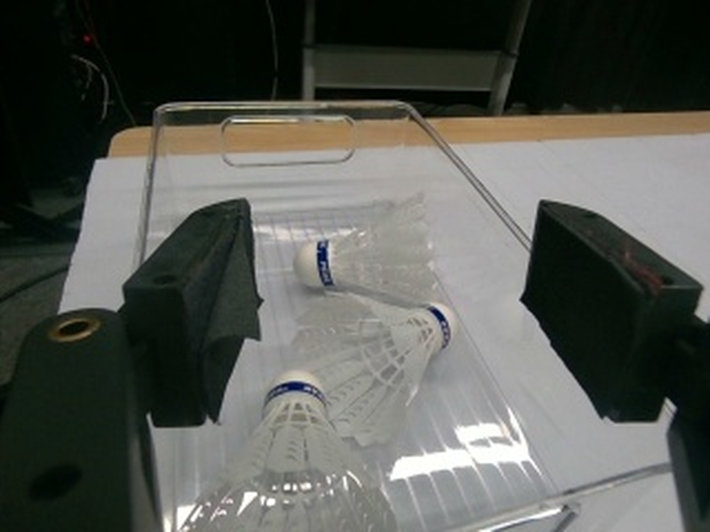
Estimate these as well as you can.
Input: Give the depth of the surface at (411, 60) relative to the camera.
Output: about 167 centimetres
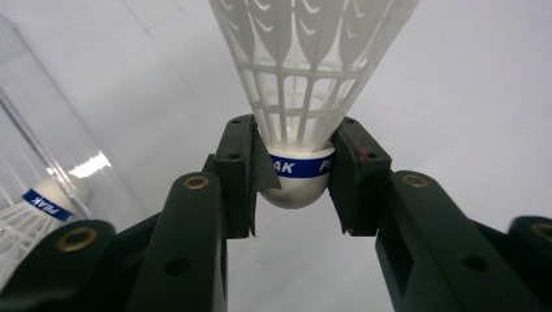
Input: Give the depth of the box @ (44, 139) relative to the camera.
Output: about 18 centimetres
